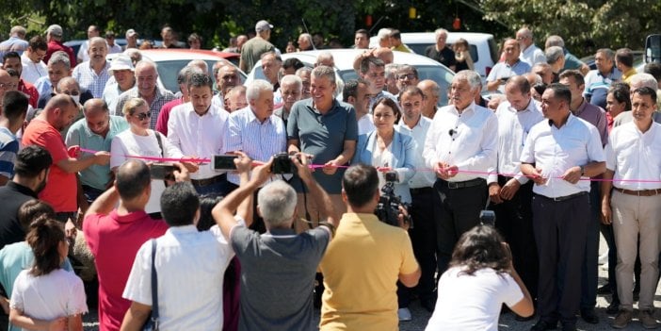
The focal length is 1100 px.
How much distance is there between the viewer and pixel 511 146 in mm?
9625

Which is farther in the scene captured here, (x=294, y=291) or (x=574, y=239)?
(x=574, y=239)

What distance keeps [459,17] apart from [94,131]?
770 inches

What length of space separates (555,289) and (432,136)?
1679mm

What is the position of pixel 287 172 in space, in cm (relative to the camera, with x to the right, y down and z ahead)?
(-26, 4, 672)

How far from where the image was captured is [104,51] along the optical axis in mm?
13758

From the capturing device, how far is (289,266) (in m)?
6.02

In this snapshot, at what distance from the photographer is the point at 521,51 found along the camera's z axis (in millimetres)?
16641

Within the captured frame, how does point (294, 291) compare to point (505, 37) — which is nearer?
point (294, 291)

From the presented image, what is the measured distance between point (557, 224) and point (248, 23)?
1616 cm

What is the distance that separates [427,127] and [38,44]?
21.8 ft

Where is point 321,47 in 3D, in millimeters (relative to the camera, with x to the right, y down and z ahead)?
(-184, -2416, 22531)

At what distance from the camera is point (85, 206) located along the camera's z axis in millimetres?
9344

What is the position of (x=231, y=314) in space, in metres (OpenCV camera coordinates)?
(-0.59, 0.88, 6.49)

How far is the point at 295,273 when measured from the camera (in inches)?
238

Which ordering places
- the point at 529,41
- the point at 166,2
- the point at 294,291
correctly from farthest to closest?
the point at 166,2
the point at 529,41
the point at 294,291

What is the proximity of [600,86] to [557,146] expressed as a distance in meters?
4.70

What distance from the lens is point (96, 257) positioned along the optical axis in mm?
6488

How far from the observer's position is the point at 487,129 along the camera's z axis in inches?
370

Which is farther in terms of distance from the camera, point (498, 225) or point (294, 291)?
point (498, 225)

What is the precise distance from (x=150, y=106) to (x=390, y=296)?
4962 millimetres

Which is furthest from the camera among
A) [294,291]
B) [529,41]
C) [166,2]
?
[166,2]

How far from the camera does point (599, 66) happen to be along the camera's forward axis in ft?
46.0
